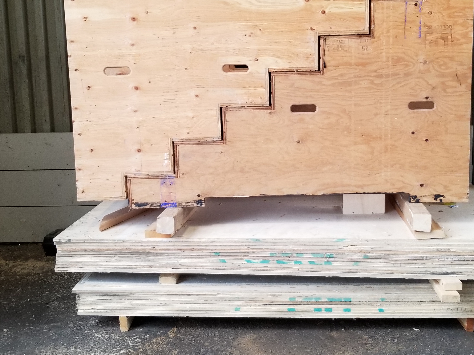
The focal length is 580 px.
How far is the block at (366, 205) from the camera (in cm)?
341.5
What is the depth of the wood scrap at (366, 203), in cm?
341.5
